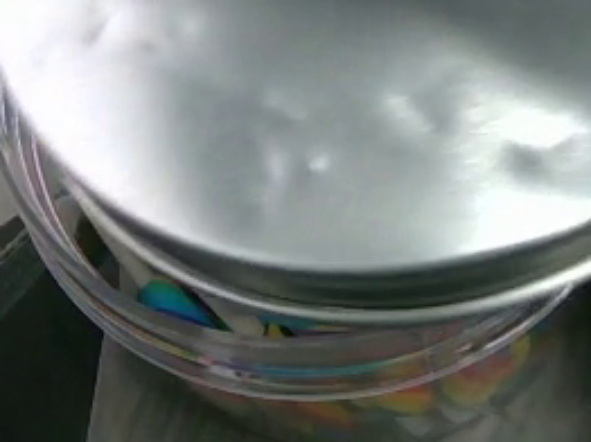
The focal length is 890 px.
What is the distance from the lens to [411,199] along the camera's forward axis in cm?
6.8

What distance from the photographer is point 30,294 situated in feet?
0.352

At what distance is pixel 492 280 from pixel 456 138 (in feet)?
0.038

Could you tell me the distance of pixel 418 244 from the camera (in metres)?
0.067

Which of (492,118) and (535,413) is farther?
(535,413)

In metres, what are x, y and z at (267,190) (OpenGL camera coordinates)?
(-0.002, 0.003, -0.070)

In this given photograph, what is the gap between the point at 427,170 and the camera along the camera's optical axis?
0.068m

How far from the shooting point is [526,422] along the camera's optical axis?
14.2 cm

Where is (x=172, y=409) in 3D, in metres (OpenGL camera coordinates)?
(-0.020, -0.030, -0.152)

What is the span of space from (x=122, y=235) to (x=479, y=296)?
0.032 meters

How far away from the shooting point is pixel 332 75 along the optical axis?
0.237 feet

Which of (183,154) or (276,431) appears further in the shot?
(276,431)

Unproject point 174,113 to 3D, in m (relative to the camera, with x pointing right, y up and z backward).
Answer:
(-0.010, 0.009, -0.074)

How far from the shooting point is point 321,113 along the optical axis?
0.071 m

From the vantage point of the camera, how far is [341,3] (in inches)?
2.93

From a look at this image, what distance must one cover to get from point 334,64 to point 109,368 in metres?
0.098

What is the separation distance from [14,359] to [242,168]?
4.7cm

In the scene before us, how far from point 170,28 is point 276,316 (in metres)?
0.027

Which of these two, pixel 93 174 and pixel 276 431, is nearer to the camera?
pixel 93 174

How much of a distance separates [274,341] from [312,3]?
0.031 m

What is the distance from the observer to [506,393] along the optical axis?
0.470 ft
